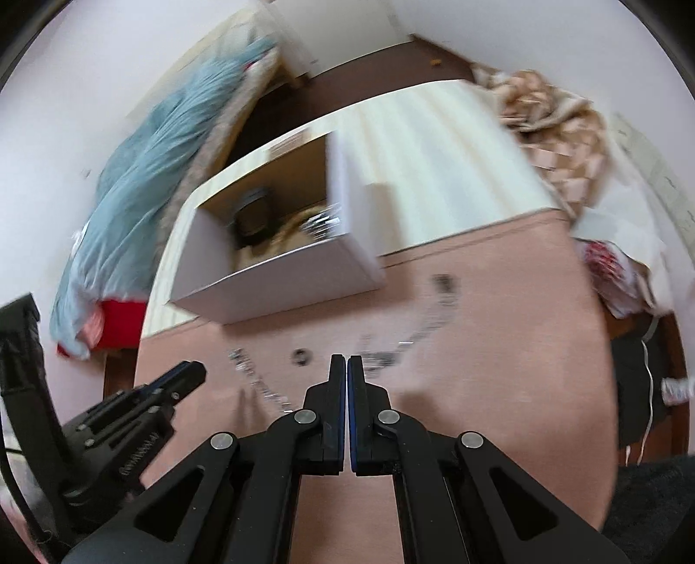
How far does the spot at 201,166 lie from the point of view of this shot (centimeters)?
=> about 62.9 cm
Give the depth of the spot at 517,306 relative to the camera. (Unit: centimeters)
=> about 15.0 cm
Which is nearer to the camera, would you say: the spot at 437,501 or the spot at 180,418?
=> the spot at 437,501
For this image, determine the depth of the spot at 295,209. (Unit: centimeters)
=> about 27.5 cm
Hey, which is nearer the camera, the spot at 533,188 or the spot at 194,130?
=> the spot at 533,188
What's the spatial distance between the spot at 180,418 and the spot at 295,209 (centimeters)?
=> about 27.3 cm
